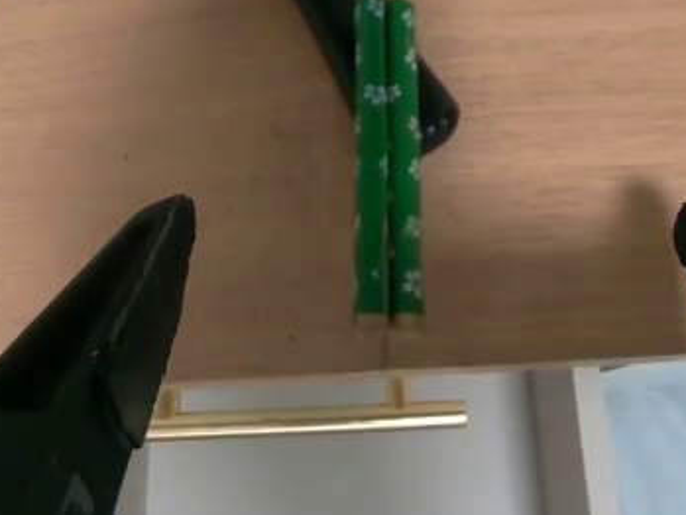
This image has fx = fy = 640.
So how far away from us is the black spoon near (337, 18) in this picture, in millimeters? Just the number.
159
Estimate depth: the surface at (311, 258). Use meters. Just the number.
0.15
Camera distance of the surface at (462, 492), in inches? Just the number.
21
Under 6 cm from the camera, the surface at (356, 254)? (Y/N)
N
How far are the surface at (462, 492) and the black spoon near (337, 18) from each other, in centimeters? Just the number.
45
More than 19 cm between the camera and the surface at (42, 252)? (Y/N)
N
